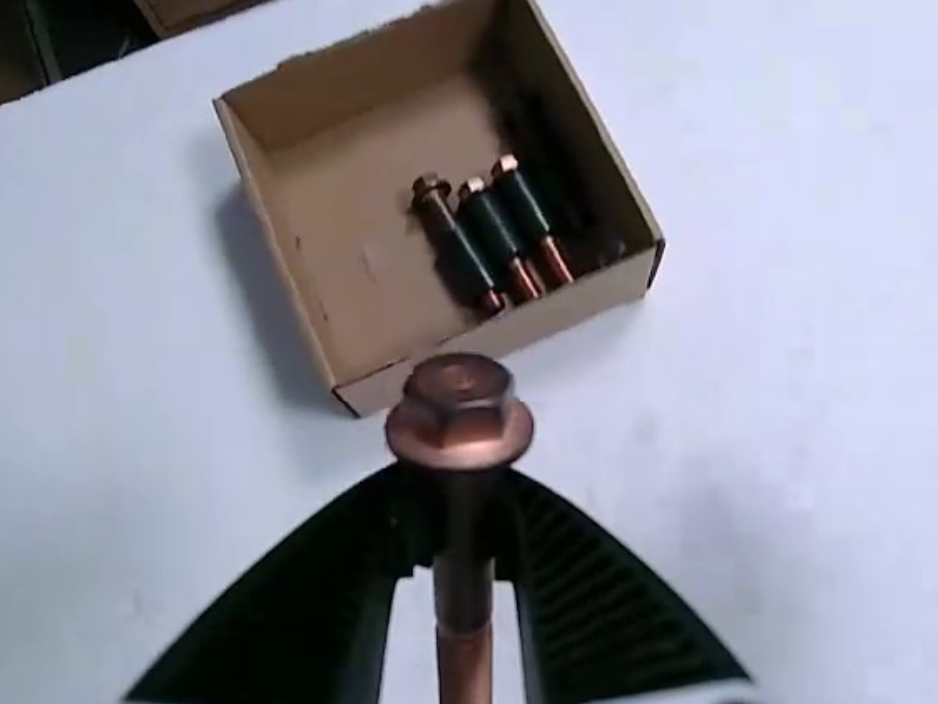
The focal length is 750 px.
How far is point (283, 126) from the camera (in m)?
0.379
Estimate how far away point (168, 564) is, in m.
0.338
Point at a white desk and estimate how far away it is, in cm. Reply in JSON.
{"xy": [828, 475], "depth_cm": 33.1}
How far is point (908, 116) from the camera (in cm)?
37.7
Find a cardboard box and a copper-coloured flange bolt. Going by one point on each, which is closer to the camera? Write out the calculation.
Cardboard box: pixel (335, 224), depth ≈ 38.1 cm
Copper-coloured flange bolt: pixel (460, 542), depth ≈ 12.9 cm
Depths: 12.9 < 38.1
Closer to the camera: copper-coloured flange bolt
